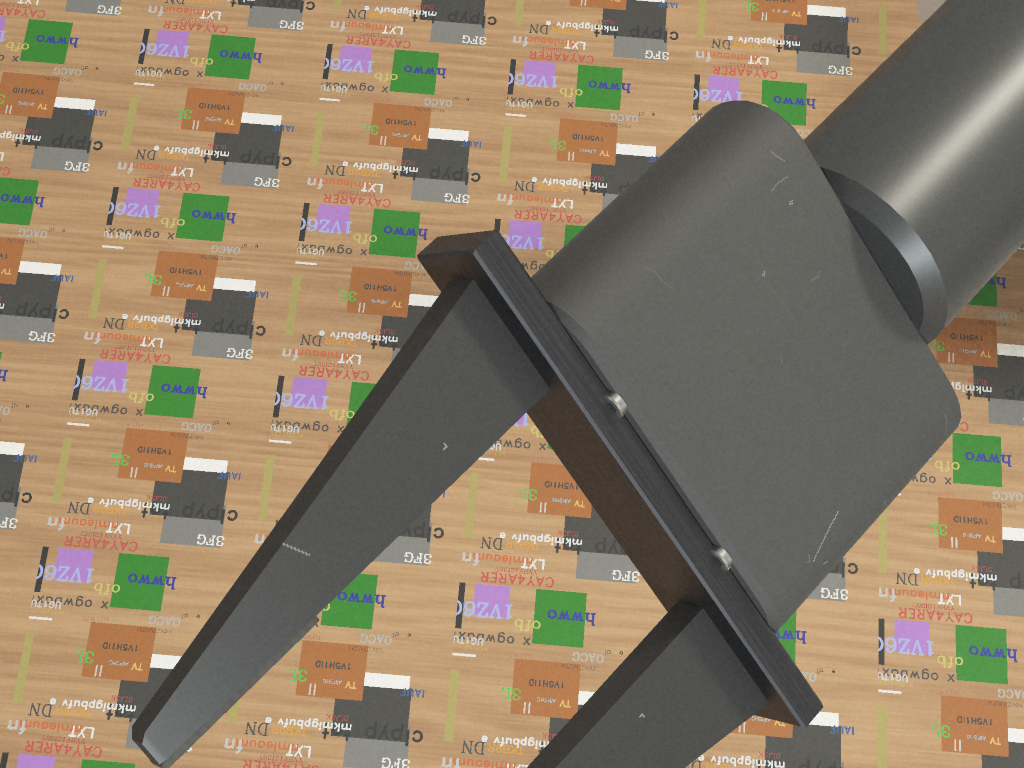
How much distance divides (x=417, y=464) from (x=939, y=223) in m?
0.103

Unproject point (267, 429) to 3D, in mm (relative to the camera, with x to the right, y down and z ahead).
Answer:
(-191, 36, 1503)

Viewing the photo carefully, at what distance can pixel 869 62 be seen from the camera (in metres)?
1.663

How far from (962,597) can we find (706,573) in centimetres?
118.4

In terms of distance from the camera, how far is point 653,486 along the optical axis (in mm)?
318

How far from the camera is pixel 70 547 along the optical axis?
145.8 centimetres

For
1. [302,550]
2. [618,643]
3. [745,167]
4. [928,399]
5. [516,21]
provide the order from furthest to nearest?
[516,21], [618,643], [928,399], [745,167], [302,550]

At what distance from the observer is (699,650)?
33.0 cm

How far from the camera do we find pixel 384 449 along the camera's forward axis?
0.980 ft

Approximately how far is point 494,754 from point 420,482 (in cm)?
112.6

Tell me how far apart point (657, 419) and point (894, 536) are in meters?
1.200

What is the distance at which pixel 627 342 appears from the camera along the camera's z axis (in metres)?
0.312

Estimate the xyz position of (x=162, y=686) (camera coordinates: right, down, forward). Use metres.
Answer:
(-0.052, 0.045, 0.286)

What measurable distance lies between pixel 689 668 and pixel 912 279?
0.078 m

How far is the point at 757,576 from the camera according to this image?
32.6cm

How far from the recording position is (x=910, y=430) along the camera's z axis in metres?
0.343

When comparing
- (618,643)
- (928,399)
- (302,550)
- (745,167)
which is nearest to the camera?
(302,550)

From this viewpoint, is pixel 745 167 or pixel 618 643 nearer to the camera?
pixel 745 167

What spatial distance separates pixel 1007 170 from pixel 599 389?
0.293ft

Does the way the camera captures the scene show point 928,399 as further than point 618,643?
No

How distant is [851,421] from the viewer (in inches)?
13.24

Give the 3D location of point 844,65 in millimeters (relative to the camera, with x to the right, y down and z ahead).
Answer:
(287, -275, 1661)
